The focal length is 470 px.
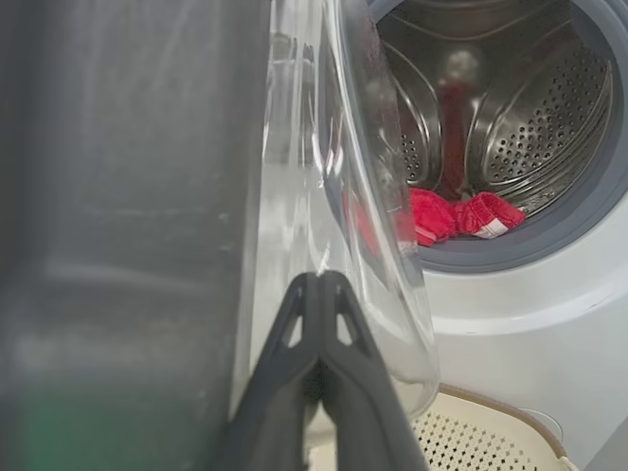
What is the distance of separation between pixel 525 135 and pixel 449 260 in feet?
1.092

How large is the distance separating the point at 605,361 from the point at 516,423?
133mm

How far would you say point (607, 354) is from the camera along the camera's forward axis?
0.526 meters

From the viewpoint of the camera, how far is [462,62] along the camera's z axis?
2.360 ft

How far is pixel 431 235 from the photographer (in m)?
0.548

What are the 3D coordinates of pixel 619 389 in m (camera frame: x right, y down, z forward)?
(0.365, 0.184, 0.547)

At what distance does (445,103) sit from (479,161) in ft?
0.382

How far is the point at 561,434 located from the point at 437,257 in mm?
302

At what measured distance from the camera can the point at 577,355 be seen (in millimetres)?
537

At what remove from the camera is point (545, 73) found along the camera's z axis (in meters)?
0.672

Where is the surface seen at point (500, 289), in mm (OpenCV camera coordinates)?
(218, 63, 539)

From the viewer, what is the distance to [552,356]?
54.7 cm

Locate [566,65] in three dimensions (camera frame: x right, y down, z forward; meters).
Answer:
(0.374, -0.250, 0.656)

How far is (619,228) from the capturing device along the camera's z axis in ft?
1.533

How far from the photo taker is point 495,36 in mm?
671

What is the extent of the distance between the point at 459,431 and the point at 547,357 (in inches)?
6.20

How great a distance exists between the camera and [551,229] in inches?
19.20
